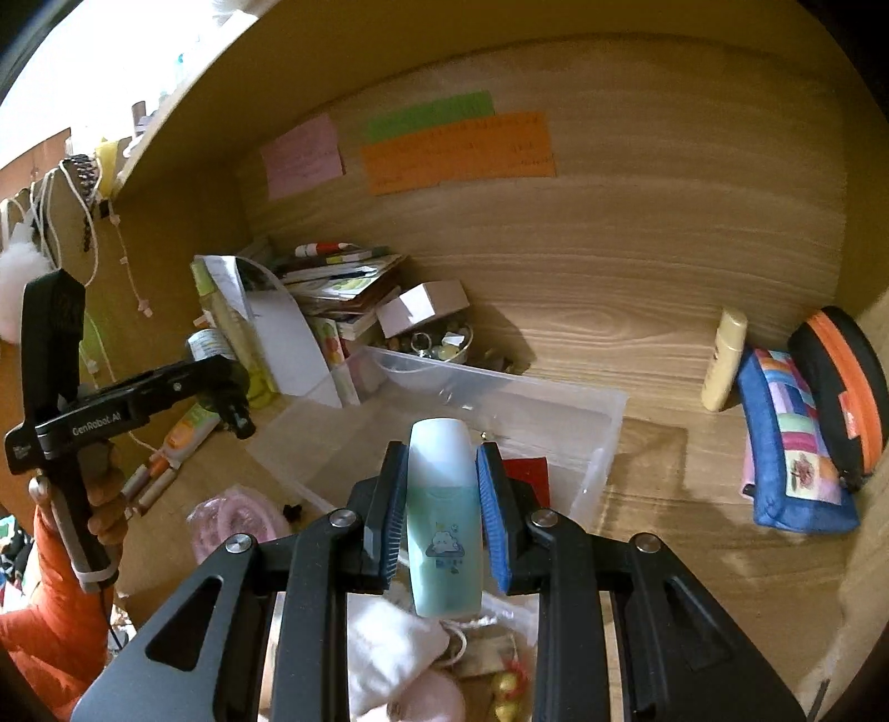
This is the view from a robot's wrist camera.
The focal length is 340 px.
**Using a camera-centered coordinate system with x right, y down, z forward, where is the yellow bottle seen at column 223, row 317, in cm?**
(-26.9, -6.5, 36.4)

